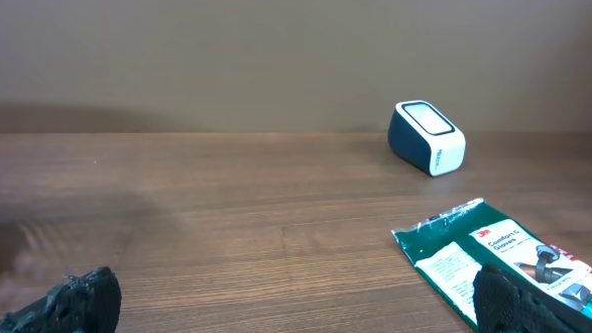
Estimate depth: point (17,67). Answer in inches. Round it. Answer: Approximately 20 inches.
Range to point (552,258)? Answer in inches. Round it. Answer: It's 12 inches away.
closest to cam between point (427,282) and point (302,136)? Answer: Pretty sure it's point (427,282).
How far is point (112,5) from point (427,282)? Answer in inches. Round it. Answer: About 22 inches, straight-line.
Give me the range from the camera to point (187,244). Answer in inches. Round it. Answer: That's 14 inches.
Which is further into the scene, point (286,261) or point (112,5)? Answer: Point (112,5), by depth.
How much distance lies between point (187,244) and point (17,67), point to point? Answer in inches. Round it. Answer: Around 17 inches.
